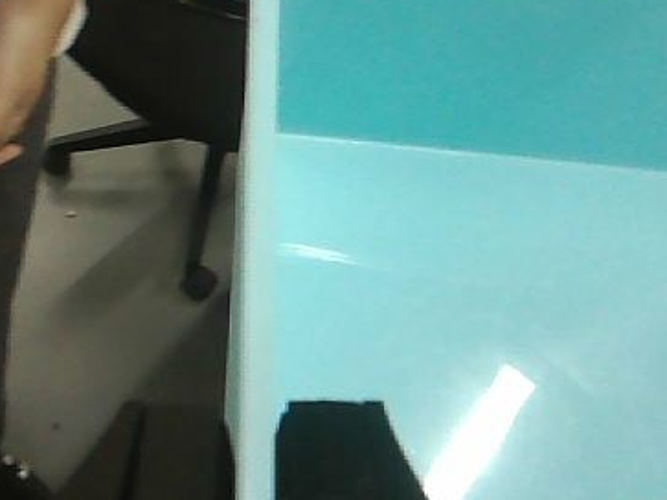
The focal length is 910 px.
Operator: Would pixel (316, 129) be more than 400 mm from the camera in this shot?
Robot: no
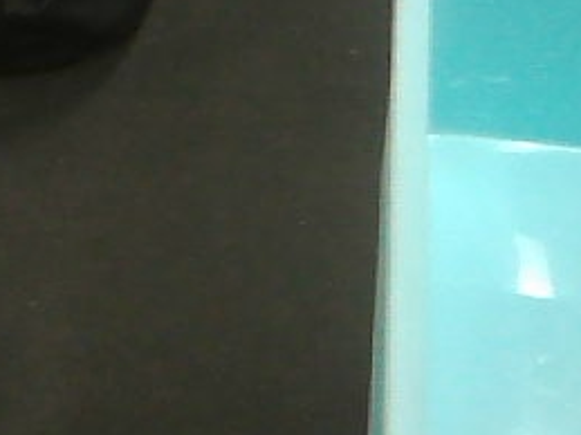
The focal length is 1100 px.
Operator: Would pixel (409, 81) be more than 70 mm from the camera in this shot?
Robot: yes
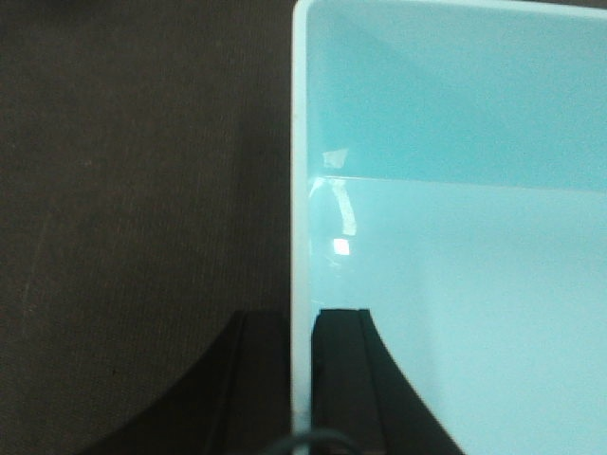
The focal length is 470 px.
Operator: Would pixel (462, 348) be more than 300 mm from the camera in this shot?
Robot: no
